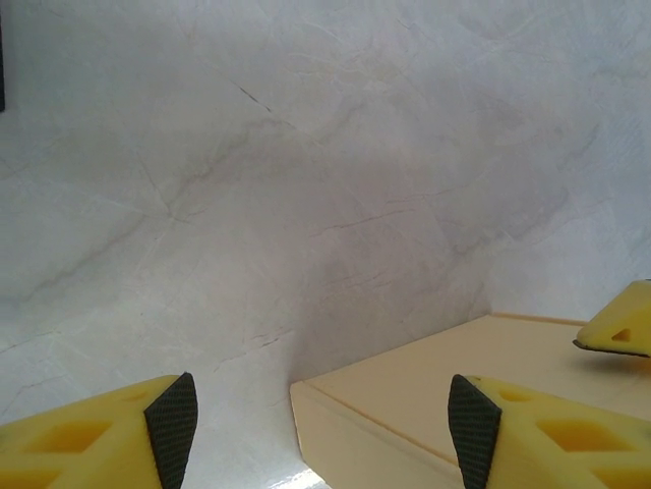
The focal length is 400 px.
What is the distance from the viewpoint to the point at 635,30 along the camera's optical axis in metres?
0.44

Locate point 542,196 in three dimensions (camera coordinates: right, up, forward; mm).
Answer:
(175, 39, 312)

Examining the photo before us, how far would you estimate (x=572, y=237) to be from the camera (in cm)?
33.1

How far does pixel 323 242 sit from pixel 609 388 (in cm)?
13.0

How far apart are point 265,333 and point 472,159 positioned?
0.604 feet

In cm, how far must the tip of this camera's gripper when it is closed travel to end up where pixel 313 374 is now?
10.4

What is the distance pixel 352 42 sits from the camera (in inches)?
8.81

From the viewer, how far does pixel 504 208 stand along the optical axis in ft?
0.93

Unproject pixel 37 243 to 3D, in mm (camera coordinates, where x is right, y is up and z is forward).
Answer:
(-100, 1, 140)

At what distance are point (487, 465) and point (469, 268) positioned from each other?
0.20m

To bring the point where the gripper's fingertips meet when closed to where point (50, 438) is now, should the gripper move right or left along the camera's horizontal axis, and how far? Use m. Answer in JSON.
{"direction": "left", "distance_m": 0.045}

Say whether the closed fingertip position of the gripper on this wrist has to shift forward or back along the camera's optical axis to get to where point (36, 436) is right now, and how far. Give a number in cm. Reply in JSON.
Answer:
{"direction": "back", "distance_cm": 3.0}

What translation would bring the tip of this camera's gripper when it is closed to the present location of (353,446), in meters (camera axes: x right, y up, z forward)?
(0.012, -0.038, 0.053)

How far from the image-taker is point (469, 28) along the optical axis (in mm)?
281

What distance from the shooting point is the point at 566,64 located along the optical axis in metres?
0.35

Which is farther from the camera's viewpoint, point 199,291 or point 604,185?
point 604,185

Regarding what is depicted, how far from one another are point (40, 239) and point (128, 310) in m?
0.04

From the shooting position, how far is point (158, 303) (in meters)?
0.16

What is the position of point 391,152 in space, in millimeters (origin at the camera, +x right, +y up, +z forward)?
(41, 54, 232)

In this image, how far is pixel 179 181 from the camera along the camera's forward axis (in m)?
0.17

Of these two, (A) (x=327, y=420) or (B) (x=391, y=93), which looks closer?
(A) (x=327, y=420)

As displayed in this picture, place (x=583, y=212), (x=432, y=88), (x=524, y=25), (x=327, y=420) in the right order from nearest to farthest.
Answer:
1. (x=327, y=420)
2. (x=432, y=88)
3. (x=524, y=25)
4. (x=583, y=212)

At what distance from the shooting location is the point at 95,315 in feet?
0.48

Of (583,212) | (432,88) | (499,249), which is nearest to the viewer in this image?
(432,88)

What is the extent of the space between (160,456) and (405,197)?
19.2 centimetres

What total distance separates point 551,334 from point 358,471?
0.430 feet

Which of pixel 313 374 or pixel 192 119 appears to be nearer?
pixel 192 119
